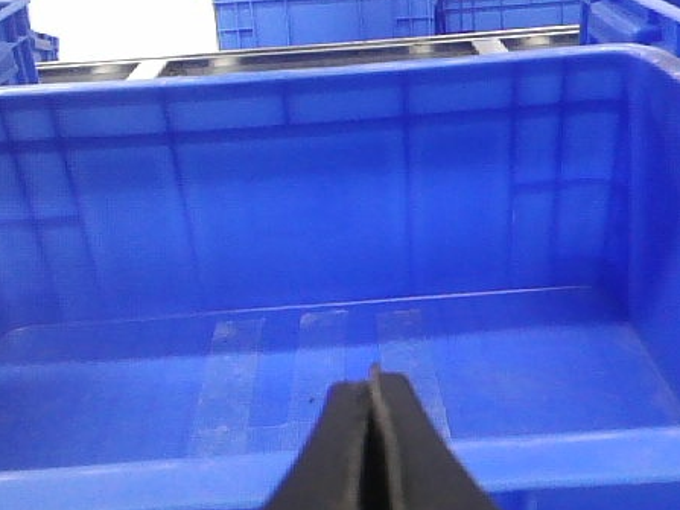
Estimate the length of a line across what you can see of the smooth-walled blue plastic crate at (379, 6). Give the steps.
Actual size ≈ 39.4 cm
Opposite edges: (216, 18), (433, 3)
Apparent size = √((433 − 216)² + (18 − 3)²) = 218 px
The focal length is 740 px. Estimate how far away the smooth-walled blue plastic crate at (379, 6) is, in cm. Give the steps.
Depth = focal length × actual size ÷ apparent size = 740 × 39.4 ÷ 218 = 133.7 cm
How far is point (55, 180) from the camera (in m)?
0.444
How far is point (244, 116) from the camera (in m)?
0.429
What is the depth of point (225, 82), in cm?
42.1
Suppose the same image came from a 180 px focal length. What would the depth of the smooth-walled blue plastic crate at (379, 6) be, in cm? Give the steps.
Depth = focal length × actual size ÷ apparent size = 180 × 39.4 ÷ 218 = 32.5 cm
